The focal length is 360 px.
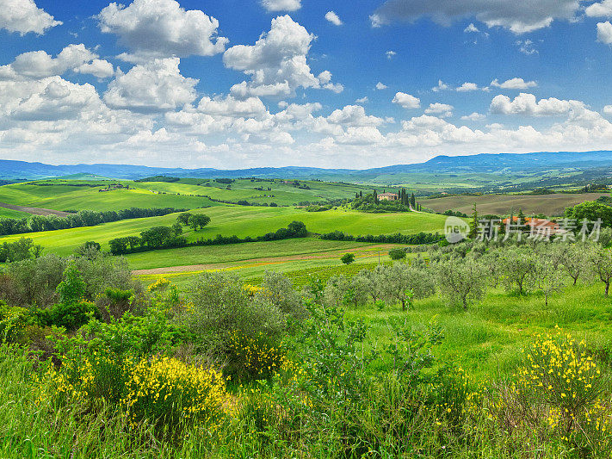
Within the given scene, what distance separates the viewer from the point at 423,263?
5075 cm

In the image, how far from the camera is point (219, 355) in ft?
45.2

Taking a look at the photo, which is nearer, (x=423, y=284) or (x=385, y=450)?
(x=385, y=450)

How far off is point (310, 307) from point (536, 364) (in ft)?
15.1

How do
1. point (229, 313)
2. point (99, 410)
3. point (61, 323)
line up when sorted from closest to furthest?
point (99, 410) < point (229, 313) < point (61, 323)

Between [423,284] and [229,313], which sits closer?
[229,313]

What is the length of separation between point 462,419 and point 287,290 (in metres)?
19.6

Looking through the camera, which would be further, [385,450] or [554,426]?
[554,426]

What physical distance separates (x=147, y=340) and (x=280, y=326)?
587cm

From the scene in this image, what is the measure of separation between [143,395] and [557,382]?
7.98 meters

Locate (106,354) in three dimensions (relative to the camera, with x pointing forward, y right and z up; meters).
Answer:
(9.30, -5.30, -3.32)

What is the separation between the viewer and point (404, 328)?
6964 millimetres

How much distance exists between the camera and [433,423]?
619cm

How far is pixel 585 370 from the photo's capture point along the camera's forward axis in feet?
21.9

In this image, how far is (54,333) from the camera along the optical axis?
52.9ft

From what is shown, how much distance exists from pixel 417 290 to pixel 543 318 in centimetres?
1714

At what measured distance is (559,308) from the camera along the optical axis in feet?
66.5

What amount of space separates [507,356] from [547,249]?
139ft

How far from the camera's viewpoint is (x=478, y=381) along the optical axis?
10.5m

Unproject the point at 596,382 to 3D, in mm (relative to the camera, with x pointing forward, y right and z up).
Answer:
(6557, 5099, -2709)

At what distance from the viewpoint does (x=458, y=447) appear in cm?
604

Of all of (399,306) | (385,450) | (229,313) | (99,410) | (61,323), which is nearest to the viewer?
(385,450)

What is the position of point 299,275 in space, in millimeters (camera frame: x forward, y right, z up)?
(69750, -1280, -8941)
